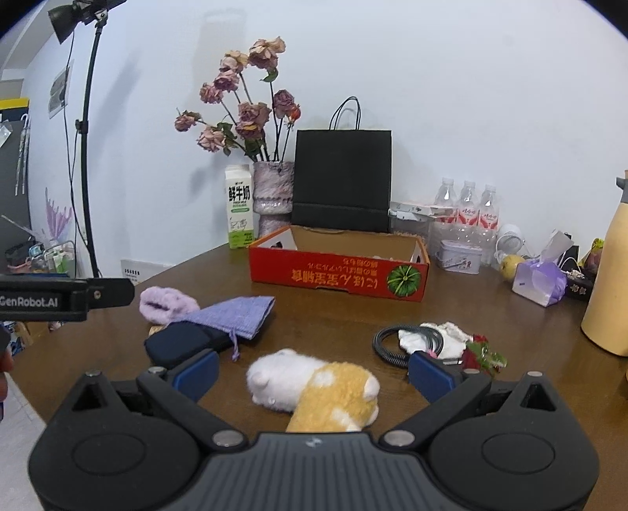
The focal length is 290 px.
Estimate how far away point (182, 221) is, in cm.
102.2
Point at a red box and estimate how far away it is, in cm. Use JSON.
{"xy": [358, 263], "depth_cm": 48.8}
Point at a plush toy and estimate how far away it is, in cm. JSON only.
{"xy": [338, 398], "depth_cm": 20.5}
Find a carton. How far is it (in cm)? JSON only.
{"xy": [238, 183], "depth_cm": 73.5}
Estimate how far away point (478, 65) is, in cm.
55.1
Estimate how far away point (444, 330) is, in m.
0.367
